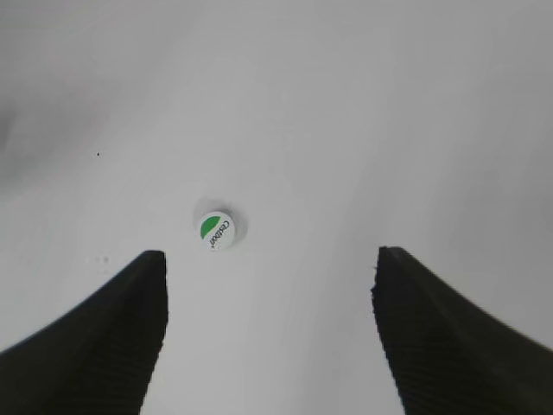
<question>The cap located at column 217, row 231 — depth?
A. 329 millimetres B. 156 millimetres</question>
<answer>A. 329 millimetres</answer>
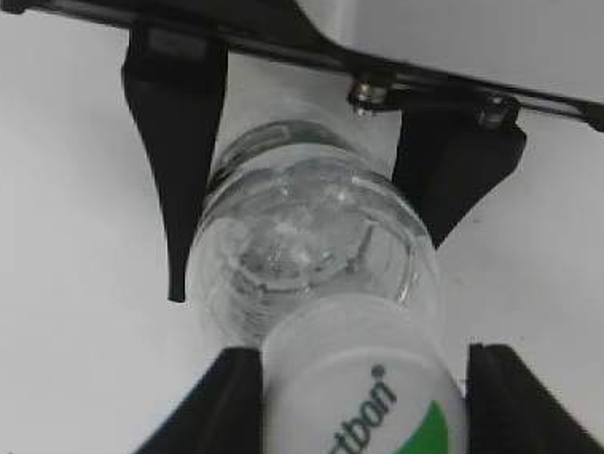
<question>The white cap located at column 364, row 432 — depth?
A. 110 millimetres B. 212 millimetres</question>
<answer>A. 110 millimetres</answer>
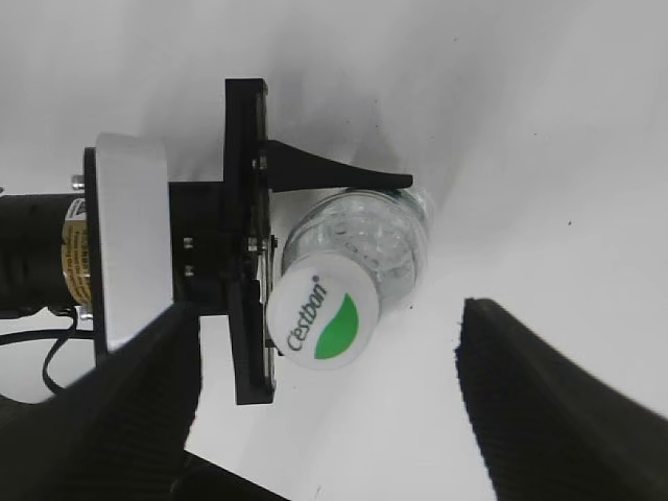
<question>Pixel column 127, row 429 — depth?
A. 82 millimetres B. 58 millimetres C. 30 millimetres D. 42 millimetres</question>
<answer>A. 82 millimetres</answer>
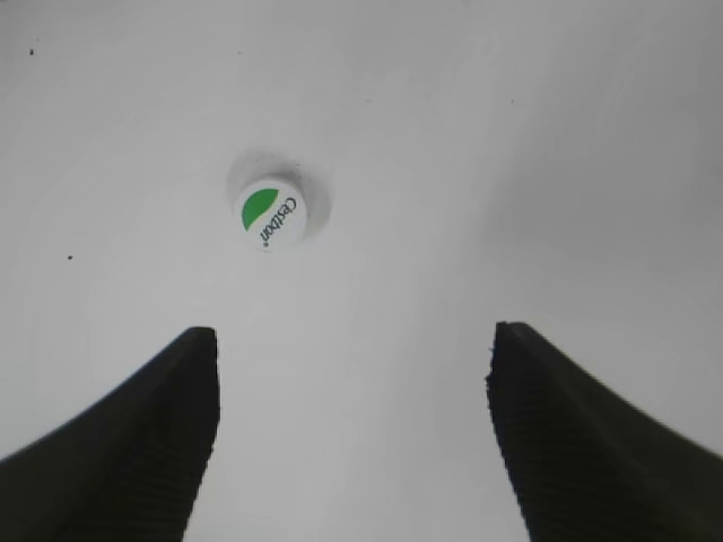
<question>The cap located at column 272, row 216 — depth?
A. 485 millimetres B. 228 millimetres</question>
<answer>B. 228 millimetres</answer>
